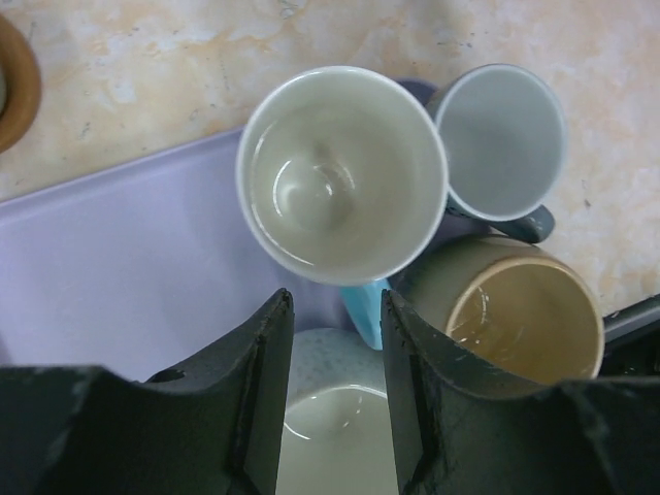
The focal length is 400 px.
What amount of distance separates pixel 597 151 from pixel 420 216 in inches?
8.34

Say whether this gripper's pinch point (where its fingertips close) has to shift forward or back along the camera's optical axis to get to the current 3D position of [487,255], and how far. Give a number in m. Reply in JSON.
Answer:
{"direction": "forward", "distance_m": 0.040}

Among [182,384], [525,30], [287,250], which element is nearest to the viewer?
[182,384]

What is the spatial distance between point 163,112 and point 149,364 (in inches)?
5.93

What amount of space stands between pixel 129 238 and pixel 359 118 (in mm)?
156

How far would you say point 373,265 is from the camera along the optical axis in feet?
0.518

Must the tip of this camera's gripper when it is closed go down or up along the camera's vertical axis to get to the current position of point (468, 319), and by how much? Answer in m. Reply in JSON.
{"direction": "down", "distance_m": 0.024}

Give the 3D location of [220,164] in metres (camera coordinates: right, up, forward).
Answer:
(-0.069, 0.050, 0.242)

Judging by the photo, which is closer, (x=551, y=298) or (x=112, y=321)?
(x=551, y=298)

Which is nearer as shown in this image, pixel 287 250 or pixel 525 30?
pixel 287 250

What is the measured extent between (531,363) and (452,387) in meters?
0.184

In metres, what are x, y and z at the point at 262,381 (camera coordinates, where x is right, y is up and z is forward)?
(-0.016, -0.028, 0.086)

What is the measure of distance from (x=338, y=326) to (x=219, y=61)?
0.588ft

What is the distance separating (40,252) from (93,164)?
58 mm

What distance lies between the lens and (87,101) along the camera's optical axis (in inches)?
9.04

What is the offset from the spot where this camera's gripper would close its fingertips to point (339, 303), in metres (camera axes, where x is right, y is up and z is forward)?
(0.002, -0.016, 0.110)

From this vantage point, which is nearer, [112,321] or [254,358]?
[254,358]

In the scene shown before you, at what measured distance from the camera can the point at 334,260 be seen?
0.162 meters

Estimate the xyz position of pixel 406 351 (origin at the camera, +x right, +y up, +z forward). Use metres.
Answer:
(0.017, -0.024, 0.094)

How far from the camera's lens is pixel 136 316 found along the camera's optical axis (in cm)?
23.8

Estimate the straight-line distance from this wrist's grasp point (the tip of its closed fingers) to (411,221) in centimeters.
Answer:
4.3

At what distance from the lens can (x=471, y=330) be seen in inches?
9.69

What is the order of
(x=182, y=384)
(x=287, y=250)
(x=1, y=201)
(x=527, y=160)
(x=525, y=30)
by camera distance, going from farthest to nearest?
(x=525, y=30) → (x=1, y=201) → (x=527, y=160) → (x=287, y=250) → (x=182, y=384)

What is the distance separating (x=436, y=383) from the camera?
0.070m

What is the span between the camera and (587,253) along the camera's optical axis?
0.292 metres

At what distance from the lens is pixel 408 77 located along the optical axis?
0.260 metres

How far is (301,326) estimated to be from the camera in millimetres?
256
